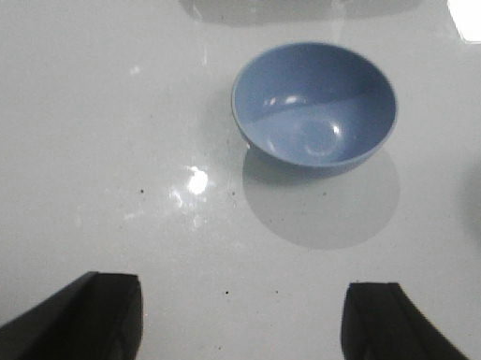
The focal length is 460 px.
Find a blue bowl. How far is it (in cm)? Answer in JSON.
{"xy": [313, 105], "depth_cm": 43.2}
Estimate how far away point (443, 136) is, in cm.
42.0
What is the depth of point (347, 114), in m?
0.419
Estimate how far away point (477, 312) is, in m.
0.342
